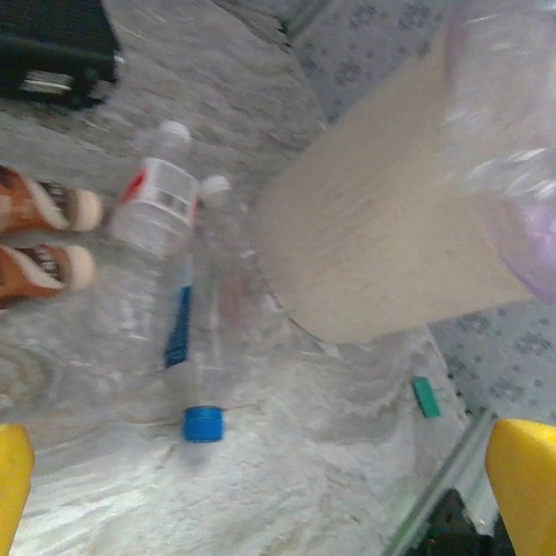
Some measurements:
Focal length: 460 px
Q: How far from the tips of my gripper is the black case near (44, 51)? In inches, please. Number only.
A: 13.7
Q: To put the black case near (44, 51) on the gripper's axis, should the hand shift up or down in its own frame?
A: up
